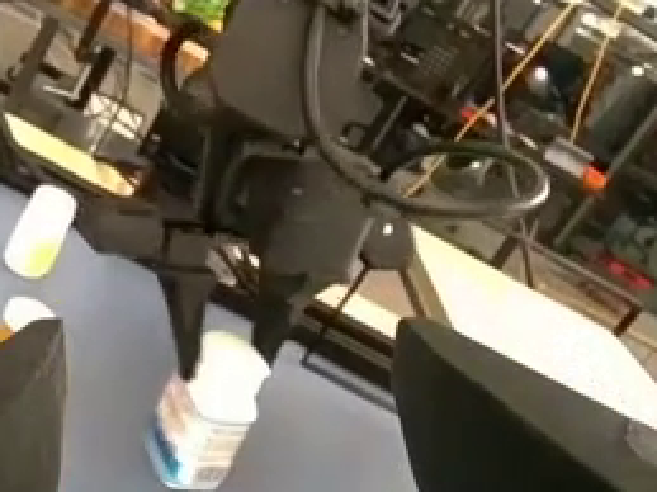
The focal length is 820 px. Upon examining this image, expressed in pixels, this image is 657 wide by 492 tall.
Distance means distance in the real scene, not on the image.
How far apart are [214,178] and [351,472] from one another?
0.276 meters

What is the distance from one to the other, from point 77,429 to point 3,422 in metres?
0.413

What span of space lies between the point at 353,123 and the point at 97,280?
1.094 feet

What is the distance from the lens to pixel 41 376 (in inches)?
3.29

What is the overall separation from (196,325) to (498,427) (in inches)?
13.98

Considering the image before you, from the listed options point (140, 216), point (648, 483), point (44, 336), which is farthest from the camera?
point (140, 216)

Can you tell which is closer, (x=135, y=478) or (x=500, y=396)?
(x=500, y=396)

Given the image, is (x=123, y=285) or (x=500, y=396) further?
(x=123, y=285)

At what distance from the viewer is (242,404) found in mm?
462

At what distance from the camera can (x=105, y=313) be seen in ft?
1.917

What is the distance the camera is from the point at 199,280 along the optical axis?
0.417m

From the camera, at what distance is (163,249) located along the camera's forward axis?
1.323 ft

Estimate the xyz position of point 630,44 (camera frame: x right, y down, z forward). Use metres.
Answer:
(1.414, -0.969, 4.251)

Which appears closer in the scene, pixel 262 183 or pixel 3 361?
pixel 3 361

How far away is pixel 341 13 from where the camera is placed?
34.8cm

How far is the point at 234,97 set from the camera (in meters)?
0.341

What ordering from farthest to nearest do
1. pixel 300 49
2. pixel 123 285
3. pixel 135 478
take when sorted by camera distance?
pixel 123 285 > pixel 135 478 > pixel 300 49

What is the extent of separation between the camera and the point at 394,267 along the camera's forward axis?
0.481m

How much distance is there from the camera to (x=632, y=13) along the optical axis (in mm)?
4210

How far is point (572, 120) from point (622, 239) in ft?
2.182

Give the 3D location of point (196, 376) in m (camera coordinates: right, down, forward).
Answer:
(-0.074, 0.073, 0.459)

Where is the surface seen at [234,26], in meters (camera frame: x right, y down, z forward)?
(-0.039, -0.090, 0.337)

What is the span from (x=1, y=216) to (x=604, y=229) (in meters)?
4.193
